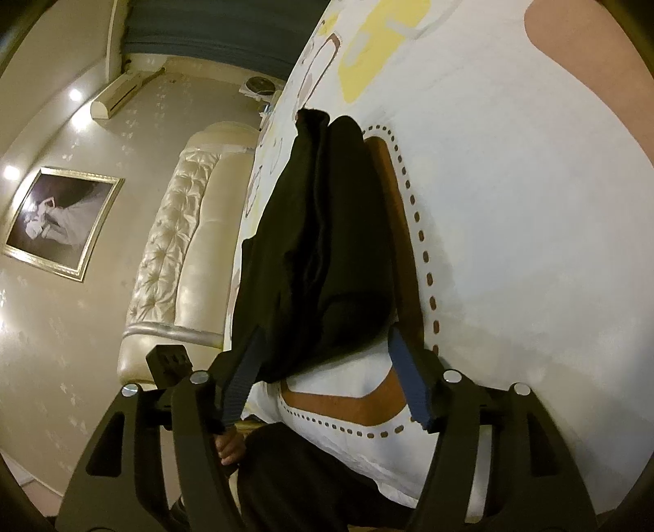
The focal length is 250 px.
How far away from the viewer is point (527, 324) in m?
0.07

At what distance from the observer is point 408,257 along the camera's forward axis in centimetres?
13.3

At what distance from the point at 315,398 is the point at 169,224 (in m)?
1.42

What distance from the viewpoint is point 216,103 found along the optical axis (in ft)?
6.74

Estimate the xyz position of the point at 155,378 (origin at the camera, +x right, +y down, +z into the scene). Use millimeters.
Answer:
(-234, 156, 259)

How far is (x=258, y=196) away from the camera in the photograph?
0.90m

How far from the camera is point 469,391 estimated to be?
0.06 meters

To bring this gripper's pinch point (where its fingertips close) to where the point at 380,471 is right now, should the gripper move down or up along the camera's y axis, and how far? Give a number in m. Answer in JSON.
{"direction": "down", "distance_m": 0.085}

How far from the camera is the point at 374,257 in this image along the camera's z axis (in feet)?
0.38

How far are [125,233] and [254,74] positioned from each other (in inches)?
90.25

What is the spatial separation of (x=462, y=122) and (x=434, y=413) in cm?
13.4

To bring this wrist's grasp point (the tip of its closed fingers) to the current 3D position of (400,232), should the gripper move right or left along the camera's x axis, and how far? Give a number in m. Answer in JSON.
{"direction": "right", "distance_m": 0.042}

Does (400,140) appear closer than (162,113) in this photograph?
Yes

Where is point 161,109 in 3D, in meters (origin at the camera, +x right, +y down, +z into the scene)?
(-1.686, -1.575, 1.795)

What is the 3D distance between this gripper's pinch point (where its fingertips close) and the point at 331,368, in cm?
6.8

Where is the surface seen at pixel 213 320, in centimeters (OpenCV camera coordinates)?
(-51.8, 25.5, 104.7)

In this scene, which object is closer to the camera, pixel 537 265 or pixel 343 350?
pixel 537 265

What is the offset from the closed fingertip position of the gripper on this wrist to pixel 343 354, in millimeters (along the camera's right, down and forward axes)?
(11, 26, 39)

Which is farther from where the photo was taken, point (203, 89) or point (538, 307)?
point (203, 89)

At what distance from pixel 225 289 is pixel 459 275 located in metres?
1.18

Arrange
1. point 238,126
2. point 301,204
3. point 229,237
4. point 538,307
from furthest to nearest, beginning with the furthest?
point 238,126 → point 229,237 → point 301,204 → point 538,307

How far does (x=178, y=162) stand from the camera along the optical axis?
58.65 inches

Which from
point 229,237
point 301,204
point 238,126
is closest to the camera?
point 301,204

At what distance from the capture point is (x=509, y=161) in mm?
79

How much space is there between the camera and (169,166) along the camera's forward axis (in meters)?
1.59

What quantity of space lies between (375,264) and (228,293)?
1143 mm
